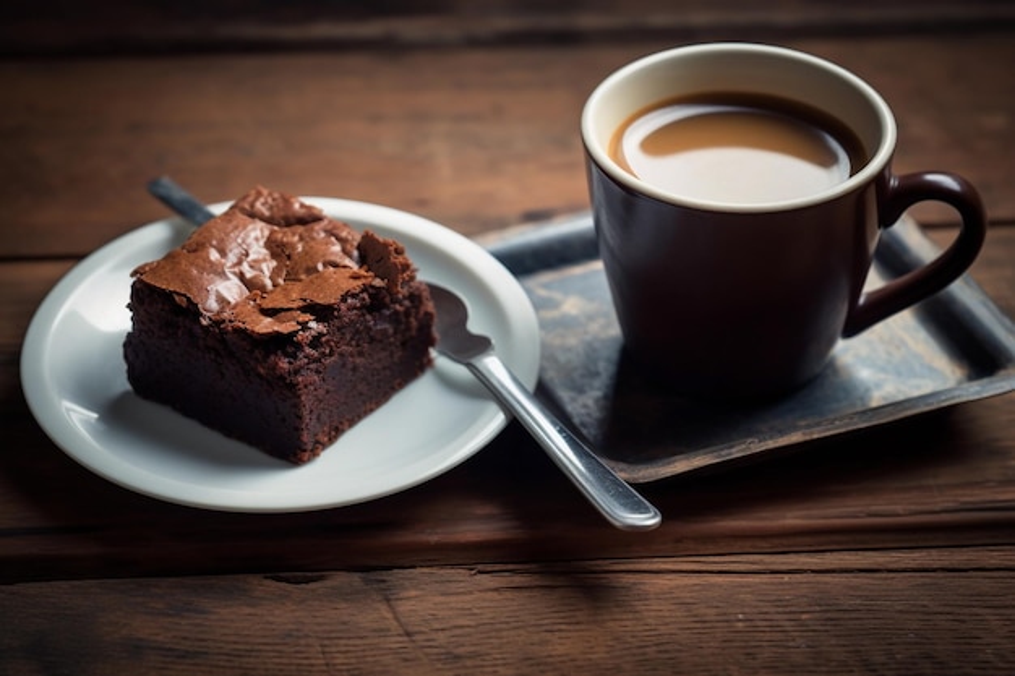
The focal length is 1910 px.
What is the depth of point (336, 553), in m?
0.53
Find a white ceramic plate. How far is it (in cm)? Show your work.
Location: (231, 466)
Edge pixels: (26, 397), (537, 368)
Size in pixels = sqrt((537 - 26)^2 + (397 - 368)^2) = 512 px
True size: about 14.9 cm
Distance = focal length * true size / size in pixels = 1910 * 14.9 / 512 = 55.6 cm
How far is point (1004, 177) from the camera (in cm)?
68.7
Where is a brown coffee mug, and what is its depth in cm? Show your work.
Location: (762, 248)
Edge pixels: (594, 209), (973, 258)
Size in pixels = sqrt((973 - 594)^2 + (258 - 209)^2) = 382 px
True size: about 11.0 cm
Distance = focal length * true size / size in pixels = 1910 * 11.0 / 382 = 55.0 cm
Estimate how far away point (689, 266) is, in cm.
53.6
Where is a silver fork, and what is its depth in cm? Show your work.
Location: (539, 417)
Edge pixels: (428, 284), (642, 527)
Size in pixels = sqrt((642 - 428)^2 + (527 - 284)^2) = 324 px
True size: about 9.0 cm
Distance = focal length * true size / size in pixels = 1910 * 9.0 / 324 = 53.1 cm
